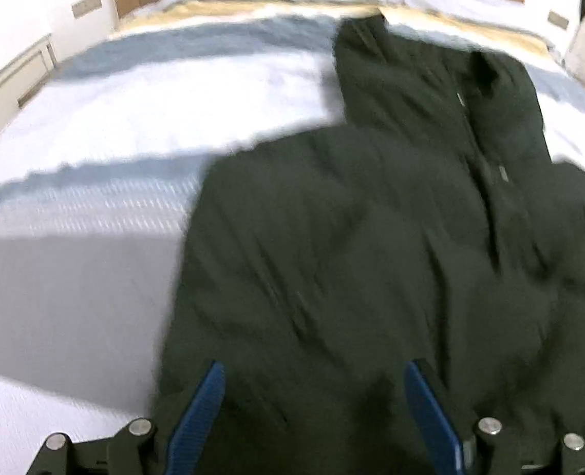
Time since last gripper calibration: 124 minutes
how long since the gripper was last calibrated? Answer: It was last calibrated 124 minutes ago.
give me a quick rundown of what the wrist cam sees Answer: A dark green or black garment that looks like a jacket is spread over a surface with striped fabric in white, grey, blue and yellow. The tips of the gripper show along the bottom edge.
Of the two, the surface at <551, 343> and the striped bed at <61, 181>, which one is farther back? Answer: the striped bed at <61, 181>
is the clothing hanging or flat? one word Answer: Flat
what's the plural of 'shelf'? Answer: Shelves
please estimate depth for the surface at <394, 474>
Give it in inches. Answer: approximately 3.9 in
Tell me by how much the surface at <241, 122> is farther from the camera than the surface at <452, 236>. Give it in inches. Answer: approximately 5.8 in
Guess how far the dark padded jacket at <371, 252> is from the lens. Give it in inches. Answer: approximately 7.3 in
